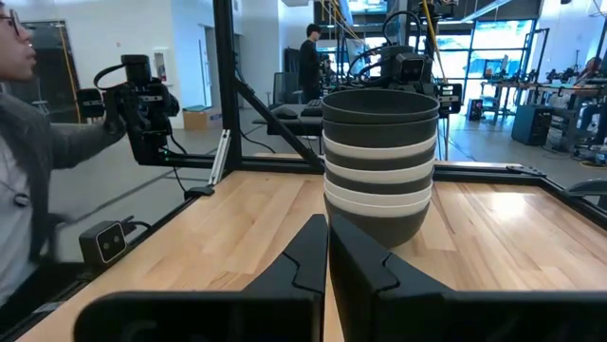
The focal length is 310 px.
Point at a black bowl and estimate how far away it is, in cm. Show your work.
Position in the image: (389, 136)
Opposite edges: (326, 134), (436, 130)
Span in pixels = √((436 - 326)² + (134 - 130)²) = 110 px
Real span ≈ 13.2 cm
Distance = focal length · real span / span in pixels = 310 · 13.2 / 110 = 37.2 cm
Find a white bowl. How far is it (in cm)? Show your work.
Position in the image: (405, 175)
Opposite edges: (331, 171), (430, 172)
Span in pixels = √((430 - 331)² + (172 - 171)²) = 99 px
Real span ≈ 12.4 cm
Distance = focal length · real span / span in pixels = 310 · 12.4 / 99 = 38.8 cm
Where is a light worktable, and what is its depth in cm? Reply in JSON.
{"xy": [503, 238], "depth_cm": 47.7}
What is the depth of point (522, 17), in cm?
472.0
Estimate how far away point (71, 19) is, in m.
4.778
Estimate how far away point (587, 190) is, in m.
0.580
